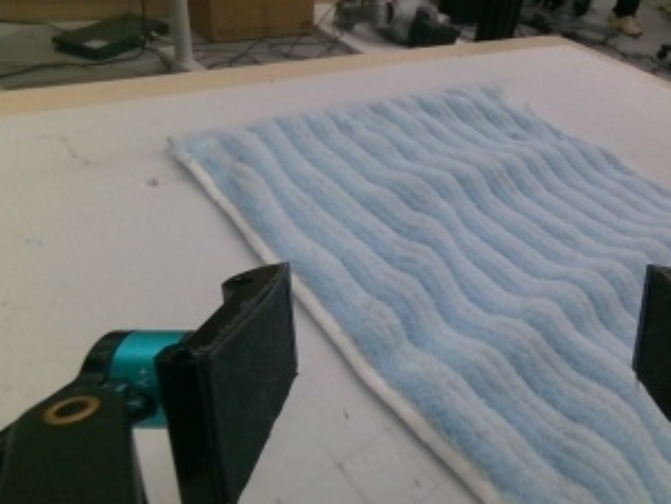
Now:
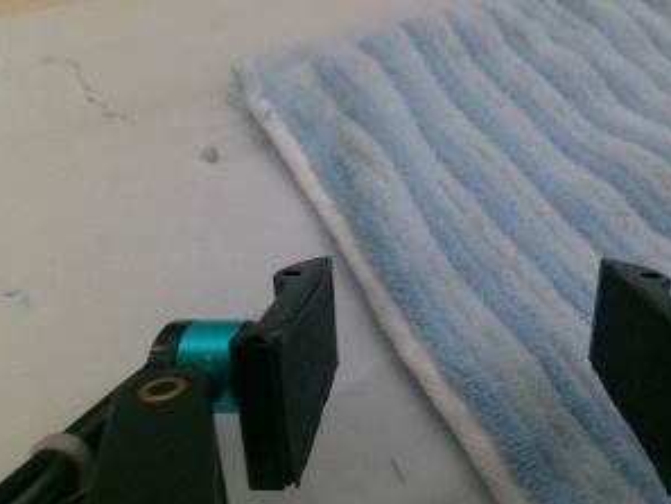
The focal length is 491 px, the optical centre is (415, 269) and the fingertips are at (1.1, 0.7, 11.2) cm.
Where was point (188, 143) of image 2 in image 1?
[137, 176]
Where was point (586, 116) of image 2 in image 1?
[383, 163]
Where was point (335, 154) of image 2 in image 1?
[230, 178]
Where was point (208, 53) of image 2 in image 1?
[152, 134]
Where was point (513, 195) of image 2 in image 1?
[334, 195]
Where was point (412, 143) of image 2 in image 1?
[277, 174]
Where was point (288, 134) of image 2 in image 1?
[202, 170]
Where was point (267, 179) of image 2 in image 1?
[189, 193]
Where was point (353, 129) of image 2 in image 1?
[242, 166]
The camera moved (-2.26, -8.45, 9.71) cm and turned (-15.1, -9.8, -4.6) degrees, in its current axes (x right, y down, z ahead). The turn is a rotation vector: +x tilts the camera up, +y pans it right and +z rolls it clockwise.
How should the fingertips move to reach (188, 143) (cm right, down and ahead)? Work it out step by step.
In image 1: (137, 176)
Lens distortion: small
Corrected for the turn = (137, 176) rotated by (15.1, 9.8, 4.6) degrees = (233, 25)
Shift in y = 25 − 143 = -118 px
Pixels from centre = 25 − 269 = -244 px
Depth = (focal length × move down − pixels from centre × move ahead) ÷ shift = (491 × (-8.45) − (-244) × 9.71) ÷ (-118) = (-4148.95 − (-2369.24)) ÷ (-118) = -1779.71 ÷ (-118) = 15.1 cm
Right of the camera = (x − centre x) × depth ÷ focal length = (188 − 415) × 15.1 ÷ 491 = -7.0 cm
Down from the camera = (y − centre y) × depth ÷ focal length = (143 − 269) × 15.1 ÷ 491 = -3.9 cm
From the fingertips = (right, down, depth) − fingertips = (-7.0, -3.9, 15.1) − (1.1, 0.7, 11.2) = (-8.1, -4.6, 3.9) cm
If I closed now, would that point be between the fingertips? no
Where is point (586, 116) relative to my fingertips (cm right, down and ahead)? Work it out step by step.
In image 1: (383, 163)
Lens distortion: small
Corrected for the turn = (383, 163) rotated by (15.1, 9.8, 4.6) degrees = (484, 16)
Shift in x = 484 − 586 = -102 px
Pixels from centre = 484 − 415 = 69 px
Depth = (focal length × move right − pixels from centre × move ahead) ÷ shift = (491 × (-2.26) − 69 × 9.71) ÷ (-102) = (-1109.66 − 669.99) ÷ (-102) = -1779.65 ÷ (-102) = 17.4 cm
Right of the camera = (x − centre x) × depth ÷ focal length = (586 − 415) × 17.4 ÷ 491 = 6.1 cm
Down from the camera = (y − centre y) × depth ÷ focal length = (116 − 269) × 17.4 ÷ 491 = -5.4 cm
From the fingertips = (right, down, depth) − fingertips = (6.1, -5.4, 17.4) − (1.1, 0.7, 11.2) = (5.0, -6.1, 6.2) cm
If I closed now, would that point be between the fingertips? no
